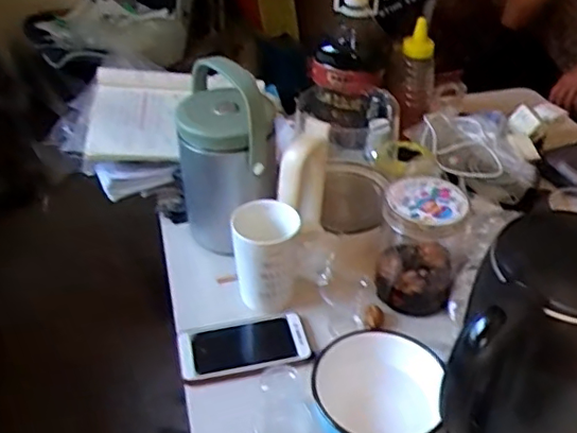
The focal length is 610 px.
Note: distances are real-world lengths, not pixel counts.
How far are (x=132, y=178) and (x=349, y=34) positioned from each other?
0.420 meters

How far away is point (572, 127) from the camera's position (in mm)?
1081

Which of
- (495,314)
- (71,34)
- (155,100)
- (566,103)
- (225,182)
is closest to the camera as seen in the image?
(495,314)

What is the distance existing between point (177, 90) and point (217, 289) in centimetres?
43.7

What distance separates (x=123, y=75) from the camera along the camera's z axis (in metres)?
1.097

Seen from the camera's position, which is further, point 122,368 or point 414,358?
point 122,368

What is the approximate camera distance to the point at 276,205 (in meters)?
0.760

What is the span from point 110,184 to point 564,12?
3.544 ft

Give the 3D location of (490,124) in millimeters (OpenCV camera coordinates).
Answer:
(343, -156, 1037)

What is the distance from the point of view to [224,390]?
68.4 centimetres

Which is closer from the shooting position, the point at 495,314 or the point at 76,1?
the point at 495,314

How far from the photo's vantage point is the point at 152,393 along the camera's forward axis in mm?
1162

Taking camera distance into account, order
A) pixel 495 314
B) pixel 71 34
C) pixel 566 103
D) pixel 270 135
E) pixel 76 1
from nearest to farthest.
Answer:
pixel 495 314 < pixel 270 135 < pixel 566 103 < pixel 71 34 < pixel 76 1

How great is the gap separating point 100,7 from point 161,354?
1400 mm

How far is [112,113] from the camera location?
1.012 metres

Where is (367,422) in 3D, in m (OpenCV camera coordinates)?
(0.089, 0.234, 0.692)

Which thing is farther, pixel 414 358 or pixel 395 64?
pixel 395 64

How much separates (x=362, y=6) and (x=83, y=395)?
852mm

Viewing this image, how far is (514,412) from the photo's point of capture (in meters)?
0.557

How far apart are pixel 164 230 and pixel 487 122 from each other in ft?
1.858

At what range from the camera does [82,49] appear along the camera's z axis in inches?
66.46

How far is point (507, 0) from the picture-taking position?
55.33 inches

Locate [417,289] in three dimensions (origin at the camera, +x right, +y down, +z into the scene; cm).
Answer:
(15.9, 8.9, 75.1)
